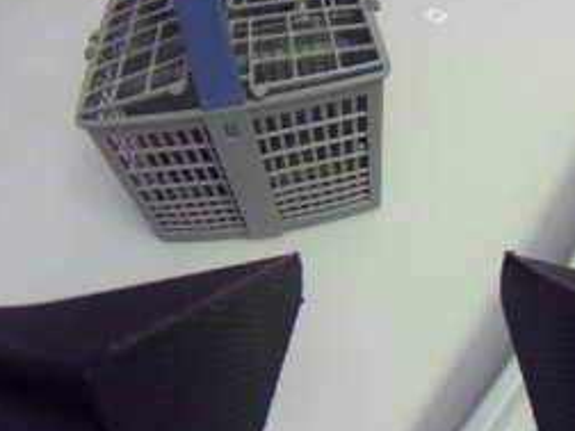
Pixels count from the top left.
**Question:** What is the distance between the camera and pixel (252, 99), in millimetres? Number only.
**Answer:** 218

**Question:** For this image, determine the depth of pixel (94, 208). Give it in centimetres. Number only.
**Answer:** 35.1

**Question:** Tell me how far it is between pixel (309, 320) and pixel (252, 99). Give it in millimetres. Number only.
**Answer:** 132

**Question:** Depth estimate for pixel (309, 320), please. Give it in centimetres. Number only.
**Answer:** 28.9

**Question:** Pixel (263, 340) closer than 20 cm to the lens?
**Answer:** yes

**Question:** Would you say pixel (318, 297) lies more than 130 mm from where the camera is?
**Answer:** yes

